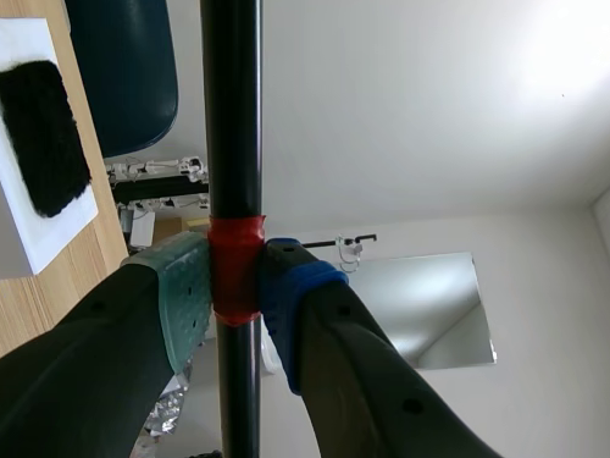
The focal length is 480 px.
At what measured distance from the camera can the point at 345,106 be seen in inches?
78.21

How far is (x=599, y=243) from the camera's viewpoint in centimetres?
290.5

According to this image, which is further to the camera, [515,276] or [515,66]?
[515,276]

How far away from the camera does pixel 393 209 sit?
274.7 centimetres

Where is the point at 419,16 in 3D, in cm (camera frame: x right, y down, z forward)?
(38.7, -72.3, 165.3)

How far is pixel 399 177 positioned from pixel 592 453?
5.646ft

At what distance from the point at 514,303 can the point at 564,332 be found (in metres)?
0.302

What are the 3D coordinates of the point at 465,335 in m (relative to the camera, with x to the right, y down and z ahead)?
(0.865, 0.576, 2.611)

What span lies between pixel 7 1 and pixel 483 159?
2319 mm

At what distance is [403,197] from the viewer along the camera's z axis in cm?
263.9

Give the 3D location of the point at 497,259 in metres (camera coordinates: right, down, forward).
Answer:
(1.122, 0.180, 2.845)

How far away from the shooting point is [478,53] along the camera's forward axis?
1.821 m

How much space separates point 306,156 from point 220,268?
7.042 feet

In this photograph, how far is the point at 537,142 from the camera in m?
2.353

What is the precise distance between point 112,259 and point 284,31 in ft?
4.198

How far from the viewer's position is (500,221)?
2.940 meters

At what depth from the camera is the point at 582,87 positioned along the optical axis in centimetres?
205.4

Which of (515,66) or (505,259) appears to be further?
(505,259)

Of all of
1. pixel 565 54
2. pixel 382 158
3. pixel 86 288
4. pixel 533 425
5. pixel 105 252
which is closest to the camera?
pixel 86 288

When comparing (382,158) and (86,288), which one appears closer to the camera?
(86,288)

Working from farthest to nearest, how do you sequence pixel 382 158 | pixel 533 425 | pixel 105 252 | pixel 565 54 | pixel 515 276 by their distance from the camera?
pixel 515 276 > pixel 533 425 > pixel 382 158 > pixel 565 54 > pixel 105 252

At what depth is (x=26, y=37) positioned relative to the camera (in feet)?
1.010

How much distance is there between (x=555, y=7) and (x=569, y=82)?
422 mm
